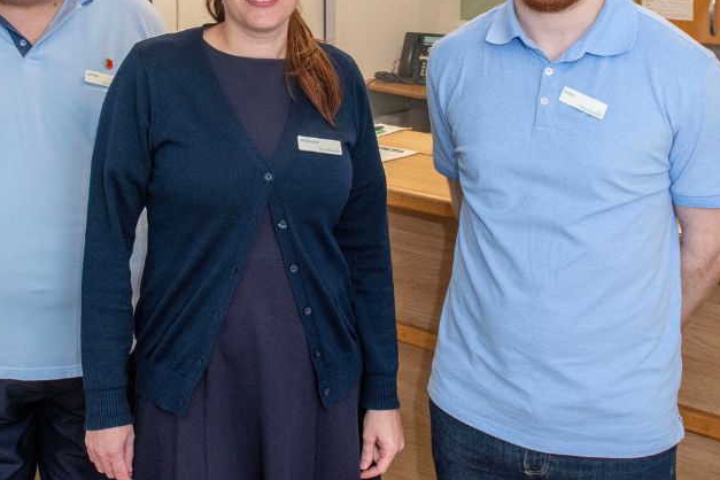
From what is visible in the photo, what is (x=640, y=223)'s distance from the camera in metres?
1.70

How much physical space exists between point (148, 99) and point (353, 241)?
389mm

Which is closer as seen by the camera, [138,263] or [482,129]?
[482,129]

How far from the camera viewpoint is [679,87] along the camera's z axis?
1.67 metres

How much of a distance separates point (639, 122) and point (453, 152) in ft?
1.15

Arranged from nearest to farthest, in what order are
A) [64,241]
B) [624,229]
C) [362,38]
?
[624,229] < [64,241] < [362,38]

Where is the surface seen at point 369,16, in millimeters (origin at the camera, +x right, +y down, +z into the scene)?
(32, -769, 4233)

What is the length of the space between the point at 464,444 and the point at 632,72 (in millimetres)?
586

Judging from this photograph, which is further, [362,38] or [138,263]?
[362,38]

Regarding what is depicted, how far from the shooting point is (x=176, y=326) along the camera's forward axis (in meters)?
1.78

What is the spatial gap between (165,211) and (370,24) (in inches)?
101

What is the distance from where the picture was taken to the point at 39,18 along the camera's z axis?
207 centimetres

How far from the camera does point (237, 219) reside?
1.74 metres

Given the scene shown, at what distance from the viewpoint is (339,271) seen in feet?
6.08

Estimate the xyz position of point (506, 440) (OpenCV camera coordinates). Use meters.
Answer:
(0.21, 0.28, 1.77)

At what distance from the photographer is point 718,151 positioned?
1693 millimetres

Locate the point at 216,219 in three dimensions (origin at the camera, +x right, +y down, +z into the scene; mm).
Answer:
(-204, -29, 1747)

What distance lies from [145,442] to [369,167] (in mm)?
534

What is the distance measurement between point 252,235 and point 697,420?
92 cm

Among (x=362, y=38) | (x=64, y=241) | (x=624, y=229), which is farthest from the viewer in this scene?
(x=362, y=38)

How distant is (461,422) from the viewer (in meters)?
1.82

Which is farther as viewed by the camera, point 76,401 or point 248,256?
point 76,401

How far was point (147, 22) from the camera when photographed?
2233 mm
